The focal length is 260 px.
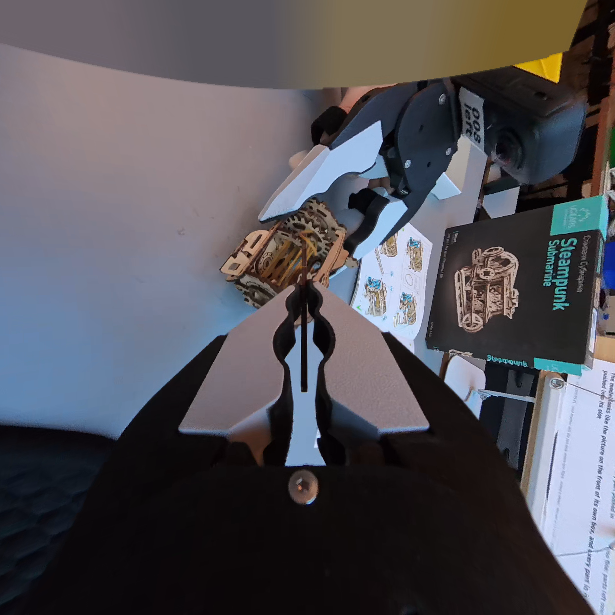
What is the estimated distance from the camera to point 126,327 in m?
0.180

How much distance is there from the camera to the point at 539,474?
30.4 cm

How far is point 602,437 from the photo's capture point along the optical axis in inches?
11.75

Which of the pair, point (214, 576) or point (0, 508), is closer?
point (214, 576)

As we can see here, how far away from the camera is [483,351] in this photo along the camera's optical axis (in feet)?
1.096

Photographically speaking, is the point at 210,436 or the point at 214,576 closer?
the point at 214,576

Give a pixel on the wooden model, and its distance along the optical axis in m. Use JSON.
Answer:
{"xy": [282, 259], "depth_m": 0.191}

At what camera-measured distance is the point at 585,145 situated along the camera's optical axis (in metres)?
1.636

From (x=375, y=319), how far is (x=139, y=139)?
282 millimetres

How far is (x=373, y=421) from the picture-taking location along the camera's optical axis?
0.066 metres

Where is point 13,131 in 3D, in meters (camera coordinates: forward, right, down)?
(0.146, -0.166, -0.099)

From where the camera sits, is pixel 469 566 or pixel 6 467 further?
pixel 6 467

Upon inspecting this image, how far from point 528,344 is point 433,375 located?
309 mm

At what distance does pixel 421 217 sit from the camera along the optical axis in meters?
0.382

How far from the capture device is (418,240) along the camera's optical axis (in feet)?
1.241

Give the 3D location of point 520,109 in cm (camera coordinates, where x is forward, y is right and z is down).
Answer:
(13.5, 11.2, -10.4)

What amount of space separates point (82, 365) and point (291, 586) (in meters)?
0.192

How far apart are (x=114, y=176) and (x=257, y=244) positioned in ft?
0.344
